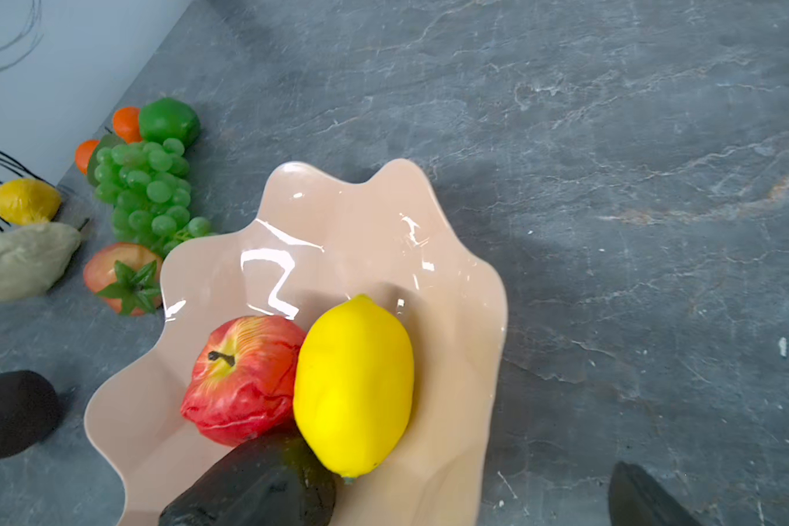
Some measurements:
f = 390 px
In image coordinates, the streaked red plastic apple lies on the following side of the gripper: left.
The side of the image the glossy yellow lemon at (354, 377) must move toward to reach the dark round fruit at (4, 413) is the left.
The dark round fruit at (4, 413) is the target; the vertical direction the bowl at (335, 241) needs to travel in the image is down.
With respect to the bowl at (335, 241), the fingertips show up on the right side of the frame.
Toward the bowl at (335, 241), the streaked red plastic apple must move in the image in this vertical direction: up.
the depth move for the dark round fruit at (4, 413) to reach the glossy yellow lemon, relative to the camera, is closer
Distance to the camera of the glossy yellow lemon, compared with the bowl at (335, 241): closer.
